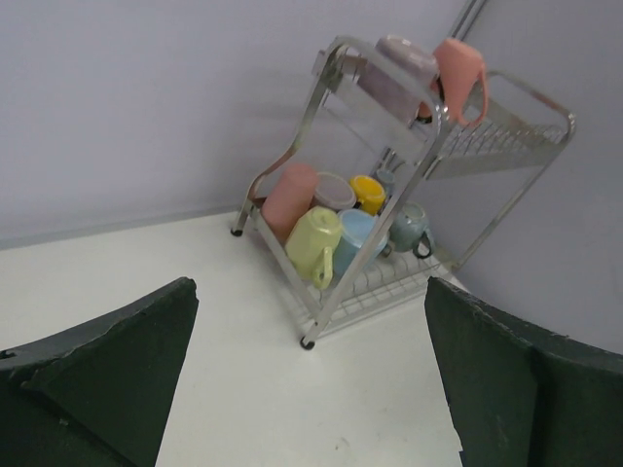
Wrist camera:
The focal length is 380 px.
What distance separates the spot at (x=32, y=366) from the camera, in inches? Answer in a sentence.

The spot at (x=32, y=366) lies at roughly 2.5in from the camera.

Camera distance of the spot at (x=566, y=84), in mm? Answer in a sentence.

The spot at (x=566, y=84) is at a depth of 689mm.

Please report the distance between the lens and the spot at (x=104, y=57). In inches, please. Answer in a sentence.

The range from the camera to the spot at (x=104, y=57) is 18.8in.

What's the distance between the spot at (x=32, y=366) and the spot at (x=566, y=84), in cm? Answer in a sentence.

Measured in 3D, the distance from the spot at (x=32, y=366) to the spot at (x=566, y=84) is 86.2cm.

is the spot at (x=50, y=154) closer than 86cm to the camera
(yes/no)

Yes

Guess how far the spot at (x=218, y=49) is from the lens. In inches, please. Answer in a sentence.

Looking through the camera, the spot at (x=218, y=49) is about 21.9in away.

